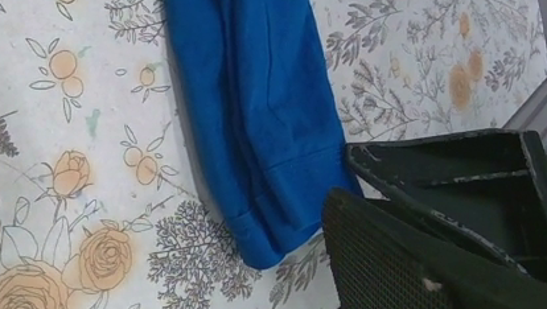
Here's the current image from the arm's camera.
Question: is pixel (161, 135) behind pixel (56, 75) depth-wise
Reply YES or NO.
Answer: YES

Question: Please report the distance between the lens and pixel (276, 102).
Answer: 278 mm

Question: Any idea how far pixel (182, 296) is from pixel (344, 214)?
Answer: 149 mm

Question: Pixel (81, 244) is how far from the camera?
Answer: 222 mm

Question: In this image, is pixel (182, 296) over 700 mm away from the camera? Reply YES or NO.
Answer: NO

